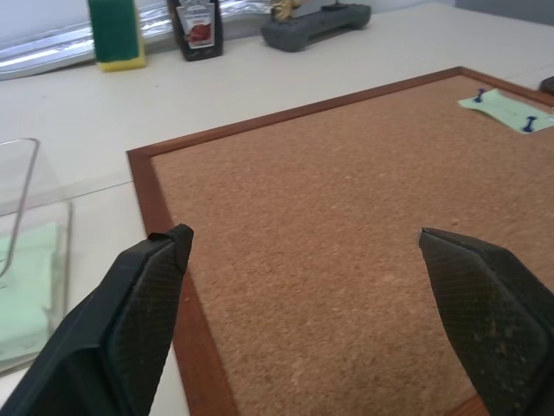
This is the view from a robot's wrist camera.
how far is the point at (x=424, y=121) from the point at (x=289, y=393) in real life
Measure in metres.
=> 0.270 m
how far is the point at (x=172, y=327) from the point at (x=469, y=94) in real life
Measure in metres.
=> 0.385 m
how far is the point at (x=462, y=282) from the point at (x=150, y=360) in real life
Measure in metres.
=> 0.072 m
